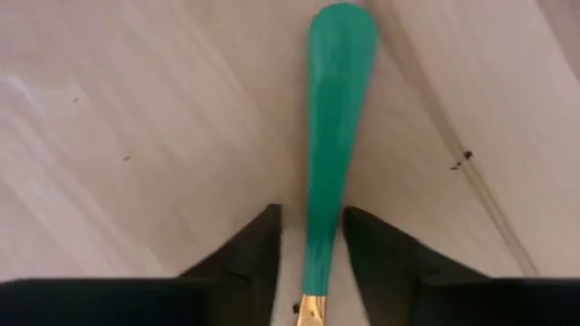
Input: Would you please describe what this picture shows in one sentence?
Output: A long, slim utensil with a green handle and a gold-coloured section lies on a pale, wood-like surface, with the two dark fingers of a gripper on either side of it.
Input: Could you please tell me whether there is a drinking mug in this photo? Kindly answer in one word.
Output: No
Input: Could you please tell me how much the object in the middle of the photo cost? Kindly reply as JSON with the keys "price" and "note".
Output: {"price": null, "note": "I'm sorry, but the price can't be told from the photo."}
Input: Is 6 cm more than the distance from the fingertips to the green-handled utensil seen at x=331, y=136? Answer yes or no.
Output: yes
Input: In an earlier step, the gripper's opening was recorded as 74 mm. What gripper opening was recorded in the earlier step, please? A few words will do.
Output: It was 74 mm.
